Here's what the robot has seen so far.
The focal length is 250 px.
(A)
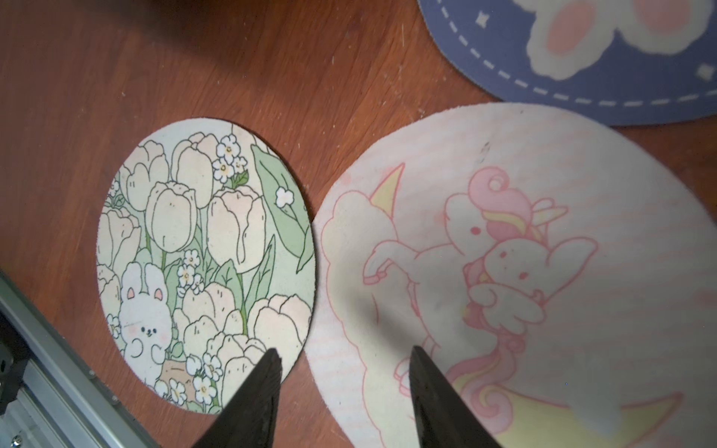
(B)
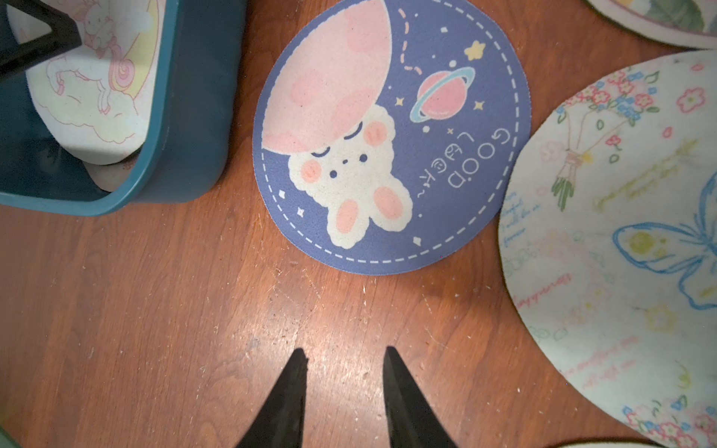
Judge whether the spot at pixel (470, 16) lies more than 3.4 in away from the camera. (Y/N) Y
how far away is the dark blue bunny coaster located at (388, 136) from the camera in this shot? approx. 6.3 in
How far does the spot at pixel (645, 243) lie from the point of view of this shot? approx. 4.8 in
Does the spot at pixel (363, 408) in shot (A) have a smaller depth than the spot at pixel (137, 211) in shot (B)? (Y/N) Y
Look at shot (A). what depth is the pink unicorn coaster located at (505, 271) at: approx. 4.4 in
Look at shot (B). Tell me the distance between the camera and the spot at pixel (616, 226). approx. 5.0 in
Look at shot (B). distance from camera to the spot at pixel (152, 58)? approx. 7.9 in
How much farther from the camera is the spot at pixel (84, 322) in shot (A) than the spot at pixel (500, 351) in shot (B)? 2.1 in
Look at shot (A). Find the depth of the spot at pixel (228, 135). approx. 5.9 in
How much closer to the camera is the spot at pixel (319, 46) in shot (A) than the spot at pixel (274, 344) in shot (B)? 1.8 in
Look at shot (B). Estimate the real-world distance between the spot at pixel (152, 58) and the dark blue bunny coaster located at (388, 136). approx. 7.8 in
